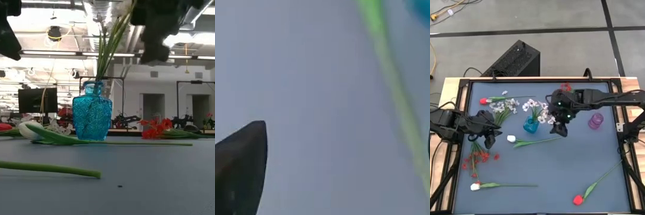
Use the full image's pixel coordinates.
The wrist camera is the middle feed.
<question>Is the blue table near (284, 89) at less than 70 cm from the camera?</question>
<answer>Yes</answer>
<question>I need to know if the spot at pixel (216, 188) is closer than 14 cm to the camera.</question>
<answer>Yes</answer>
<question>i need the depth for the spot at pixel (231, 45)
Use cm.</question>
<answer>Around 35.5 cm</answer>
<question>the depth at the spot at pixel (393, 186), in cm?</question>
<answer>Around 27.7 cm</answer>
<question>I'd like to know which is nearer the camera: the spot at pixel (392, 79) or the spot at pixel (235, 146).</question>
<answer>The spot at pixel (235, 146)</answer>
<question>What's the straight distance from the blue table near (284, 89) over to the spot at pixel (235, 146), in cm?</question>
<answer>Around 24.3 cm</answer>
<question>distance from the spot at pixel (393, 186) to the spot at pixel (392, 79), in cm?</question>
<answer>Around 8.7 cm</answer>
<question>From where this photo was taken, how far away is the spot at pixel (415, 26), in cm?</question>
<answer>Around 27.8 cm</answer>
